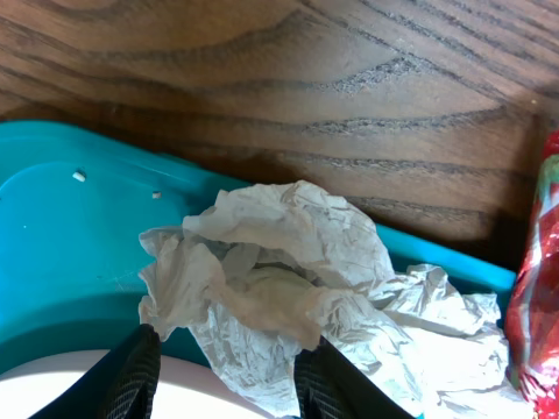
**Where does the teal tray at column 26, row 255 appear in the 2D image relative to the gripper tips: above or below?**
above

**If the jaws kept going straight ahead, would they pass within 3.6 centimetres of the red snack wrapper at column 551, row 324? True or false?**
false

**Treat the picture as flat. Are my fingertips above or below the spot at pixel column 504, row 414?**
above

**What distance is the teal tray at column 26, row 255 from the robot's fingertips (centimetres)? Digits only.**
8.3

